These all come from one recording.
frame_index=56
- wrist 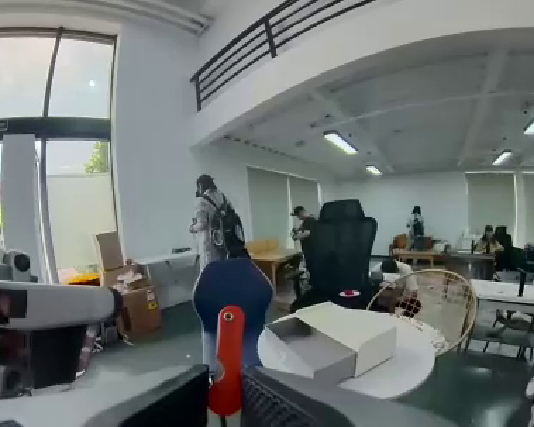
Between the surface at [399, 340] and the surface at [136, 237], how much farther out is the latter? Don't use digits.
One hundred ninety-eight centimetres.
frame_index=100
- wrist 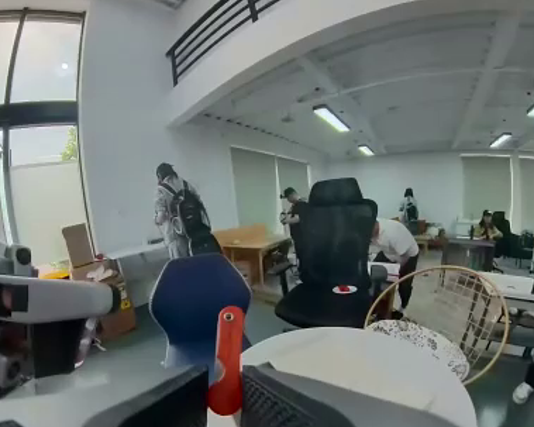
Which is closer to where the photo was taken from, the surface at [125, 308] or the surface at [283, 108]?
The surface at [125, 308].
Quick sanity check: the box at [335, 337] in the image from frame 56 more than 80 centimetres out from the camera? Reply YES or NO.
NO.
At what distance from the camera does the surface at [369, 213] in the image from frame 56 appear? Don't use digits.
Six hundred ten centimetres.
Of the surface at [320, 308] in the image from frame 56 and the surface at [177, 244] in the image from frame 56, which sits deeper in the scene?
The surface at [177, 244] in the image from frame 56.
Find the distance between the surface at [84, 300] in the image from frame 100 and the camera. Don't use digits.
Ten centimetres.
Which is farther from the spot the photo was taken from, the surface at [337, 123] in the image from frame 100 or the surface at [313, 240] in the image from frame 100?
The surface at [337, 123] in the image from frame 100.
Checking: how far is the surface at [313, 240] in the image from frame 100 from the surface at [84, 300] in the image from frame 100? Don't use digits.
One hundred forty-three centimetres.
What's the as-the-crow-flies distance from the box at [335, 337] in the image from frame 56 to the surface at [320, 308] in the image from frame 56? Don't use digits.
Seventeen centimetres.
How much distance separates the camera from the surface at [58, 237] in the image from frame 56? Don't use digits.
One hundred ninety-three centimetres.
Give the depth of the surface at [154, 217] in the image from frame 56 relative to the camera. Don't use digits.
Two hundred seventy centimetres.
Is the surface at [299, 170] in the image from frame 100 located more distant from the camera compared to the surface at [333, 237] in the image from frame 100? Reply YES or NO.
YES.
